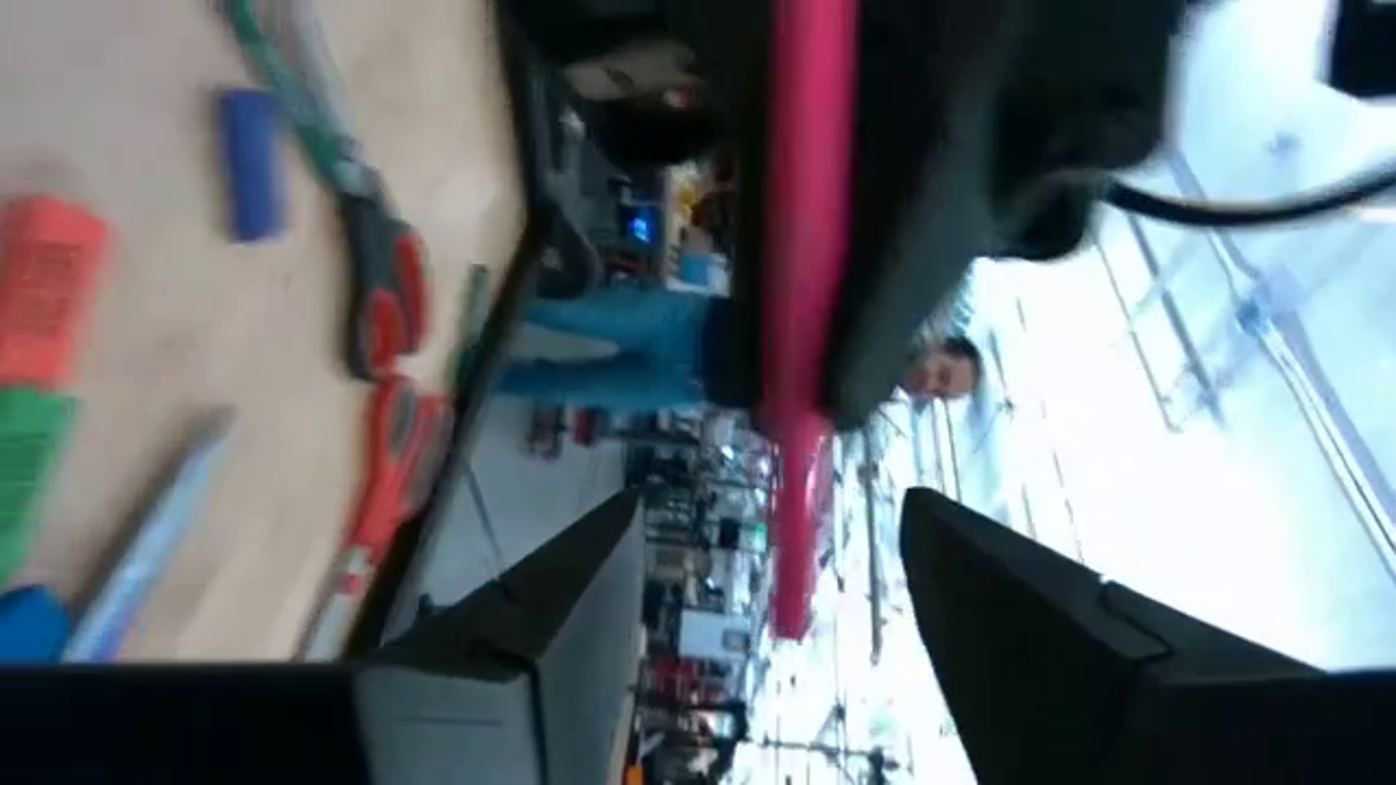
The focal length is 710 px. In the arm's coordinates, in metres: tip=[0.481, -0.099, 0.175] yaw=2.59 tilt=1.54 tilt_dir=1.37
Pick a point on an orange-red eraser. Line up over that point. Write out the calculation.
Orange-red eraser: pixel (51, 230)
Going straight down, the gripper lands: left of the image
Error right in the image ≈ 0.043 m
Error up in the image ≈ -0.060 m
Image right, in the arm's axes = (cos(yaw), sin(yaw)) = (cos(2.59), sin(2.59)) = (-0.852, 0.524)
Image up, in the arm's axes = (-sin(yaw), cos(yaw)) = (-0.524, -0.852)
Move = error right × image right + error up × image up = 0.043 × (-0.852, 0.524) + (-0.060) × (-0.524, -0.852) = (-0.005, 0.074) m
Goal = tip + move = (0.481, -0.099) + (-0.005, 0.074) = (0.476, -0.025) m
Distance to move = √((-0.005)² + 0.074²) = 0.074 m
Lined up before the move (within 0.02 m)? 0.074 ≥ 0.02, so no
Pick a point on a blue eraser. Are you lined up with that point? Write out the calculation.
Blue eraser: pixel (249, 121)
Going straight down, the gripper lands: left of the image
Error right in the image ≈ 0.094 m
Error up in the image ≈ -0.122 m
Image right, in the arm's axes = (cos(yaw), sin(yaw)) = (cos(2.59), sin(2.59)) = (-0.852, 0.524)
Image up, in the arm's axes = (-sin(yaw), cos(yaw)) = (-0.524, -0.852)
Move = error right × image right + error up × image up = 0.094 × (-0.852, 0.524) + (-0.122) × (-0.524, -0.852) = (-0.016, 0.153) m
Goal = tip + move = (0.481, -0.099) + (-0.016, 0.153) = (0.465, 0.054) m
Distance to move = √((-0.016)² + 0.153²) = 0.154 m
Lined up (within 0.02 m)? 0.154 ≥ 0.02, so no
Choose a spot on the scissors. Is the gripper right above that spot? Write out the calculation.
Scissors: pixel (408, 415)
Going straight down, the gripper lands: left of the image
Error right in the image ≈ -0.008 m (as if seen from straight overhead; perspective puts the point's pixel right of the landing spot)
Error up in the image ≈ -0.264 m
Image right, in the arm's axes = (cos(yaw), sin(yaw)) = (cos(2.59), sin(2.59)) = (-0.852, 0.524)
Image up, in the arm's axes = (-sin(yaw), cos(yaw)) = (-0.524, -0.852)
Move = error right × image right + error up × image up = -0.008 × (-0.852, 0.524) + (-0.264) × (-0.524, -0.852) = (0.145, 0.221) m
Goal = tip + move = (0.481, -0.099) + (0.145, 0.221) = (0.626, 0.122) m
Distance to move = √(0.145² + 0.221²) = 0.264 m
Lined up (within 0.02 m)? 0.264 ≥ 0.02, so no
